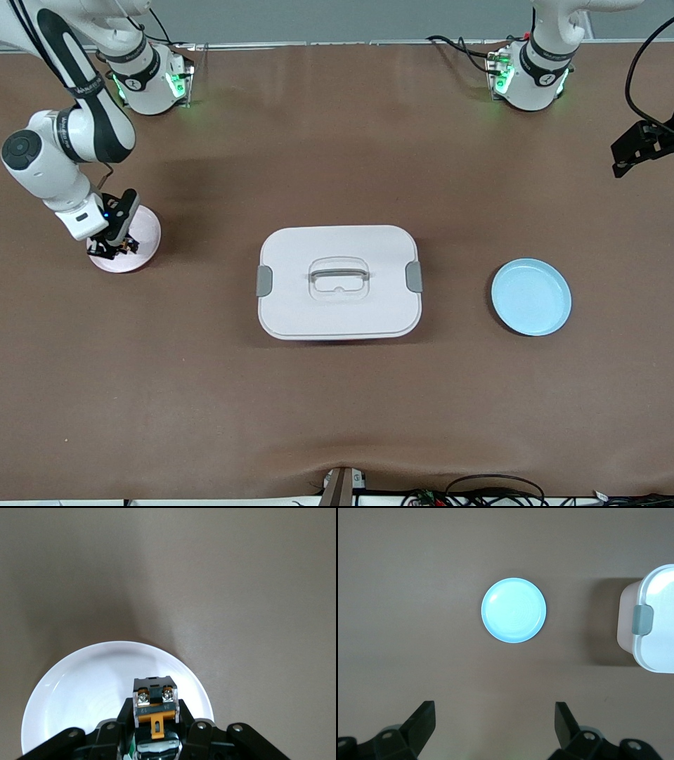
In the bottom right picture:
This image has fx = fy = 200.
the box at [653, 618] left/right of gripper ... right
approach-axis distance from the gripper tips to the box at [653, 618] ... 28.2 centimeters
